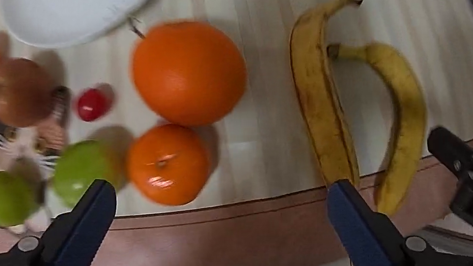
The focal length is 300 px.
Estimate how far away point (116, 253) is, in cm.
23.6
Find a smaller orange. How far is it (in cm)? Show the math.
Position in the image: (168, 163)
Edge pixels: (143, 135), (198, 194)
Size in the image = √((198 − 143)² + (194 − 135)²) = 81 px
Real size ≈ 6.1 cm
Distance = focal length × real size ÷ size in the image = 300 × 6.1 ÷ 81 = 22.6 cm
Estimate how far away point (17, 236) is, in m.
0.235
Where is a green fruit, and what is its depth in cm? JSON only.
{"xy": [4, 199], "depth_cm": 19.7}
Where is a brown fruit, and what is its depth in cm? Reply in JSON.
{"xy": [17, 90], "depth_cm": 20.6}
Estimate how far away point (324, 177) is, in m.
0.232
